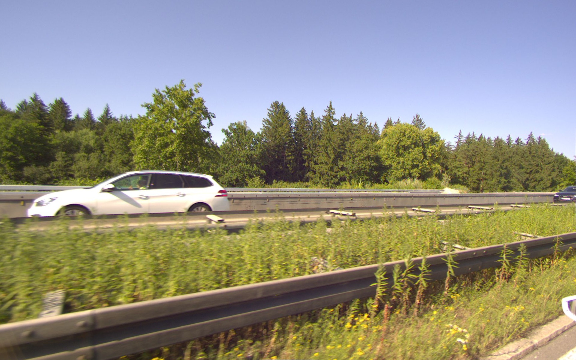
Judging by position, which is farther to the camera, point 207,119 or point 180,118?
point 207,119

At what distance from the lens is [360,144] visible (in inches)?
2723

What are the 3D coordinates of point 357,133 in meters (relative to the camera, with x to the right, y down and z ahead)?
(17.60, -12.37, 77.66)

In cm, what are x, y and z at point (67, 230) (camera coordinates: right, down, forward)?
(-183, 38, 243)

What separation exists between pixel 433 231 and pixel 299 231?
1.74 m

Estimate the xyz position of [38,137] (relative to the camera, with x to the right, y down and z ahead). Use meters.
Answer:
(-52.36, -8.95, 61.42)

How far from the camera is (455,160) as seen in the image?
7867 centimetres

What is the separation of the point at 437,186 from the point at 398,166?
39092mm

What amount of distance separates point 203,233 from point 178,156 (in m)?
18.1

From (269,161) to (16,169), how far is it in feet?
171

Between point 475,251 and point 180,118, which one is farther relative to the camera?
point 180,118

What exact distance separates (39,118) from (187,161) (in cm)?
6976

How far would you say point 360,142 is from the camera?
6942 cm

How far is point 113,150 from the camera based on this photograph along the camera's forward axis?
2780 inches

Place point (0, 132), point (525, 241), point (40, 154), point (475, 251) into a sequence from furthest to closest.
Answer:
point (40, 154), point (0, 132), point (525, 241), point (475, 251)

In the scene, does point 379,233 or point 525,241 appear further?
point 525,241

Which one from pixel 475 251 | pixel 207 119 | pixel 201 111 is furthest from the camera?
pixel 207 119

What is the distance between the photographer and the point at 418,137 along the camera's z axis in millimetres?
69518

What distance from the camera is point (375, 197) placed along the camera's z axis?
15064 mm

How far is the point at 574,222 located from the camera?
19.4 feet

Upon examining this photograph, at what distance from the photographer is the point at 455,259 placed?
3431 mm

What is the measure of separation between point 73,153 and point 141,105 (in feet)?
200

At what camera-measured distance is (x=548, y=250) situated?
16.4 ft
